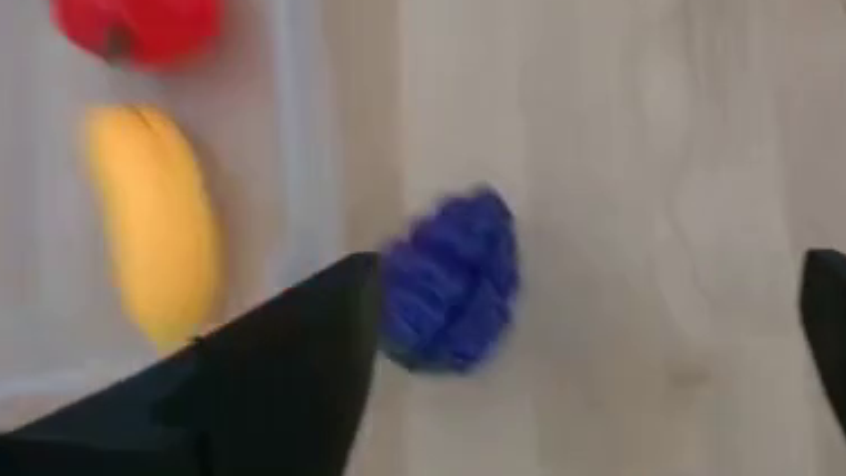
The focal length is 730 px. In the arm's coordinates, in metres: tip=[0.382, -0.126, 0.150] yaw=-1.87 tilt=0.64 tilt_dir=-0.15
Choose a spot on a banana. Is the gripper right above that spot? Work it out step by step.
Banana: pixel (164, 239)
Where the gripper would land: (600, 327)
Gap right in the picture ≈ -0.150 m
Gap up in the picture ≈ 0.028 m
Picture right, in the arm's axes = (cos(yaw), sin(yaw)) = (cos(-1.87), sin(-1.87)) = (-0.295, -0.956)
Picture up, in the arm's axes = (-sin(yaw), cos(yaw)) = (0.956, -0.295)
Move = gap right × picture right + gap up × picture up = -0.150 × (-0.295, -0.956) + 0.028 × (0.956, -0.295) = (0.071, 0.135) m
New position = tip + move = (0.382, -0.126) + (0.071, 0.135) = (0.453, 0.009) m
Length of the move = √(0.071² + 0.135²) = 0.153 m
Lined up (within 0.02 m)? 0.153 ≥ 0.02, so no
